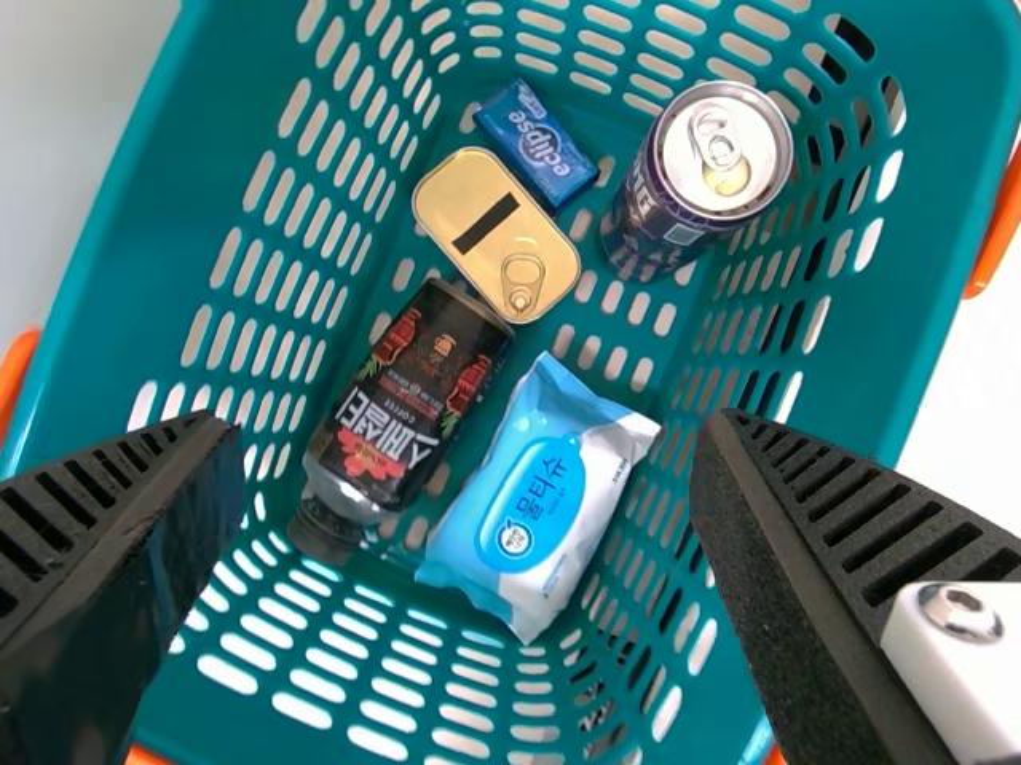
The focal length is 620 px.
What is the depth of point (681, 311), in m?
0.392
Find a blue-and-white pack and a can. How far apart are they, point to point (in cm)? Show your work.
Blue-and-white pack: pixel (516, 541), depth ≈ 33.6 cm
Can: pixel (713, 160), depth ≈ 24.3 cm
Gap in the image plane ≈ 19.0 cm
Depth gap = 33.6 - 24.3 = 9.3 cm
Straight-line distance = sqrt(gap in the image plane^2 + depth gap^2) = sqrt(19.0^2 + 9.3^2) = 21.2 cm
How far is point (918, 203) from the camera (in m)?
0.215
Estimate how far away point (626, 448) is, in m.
0.344
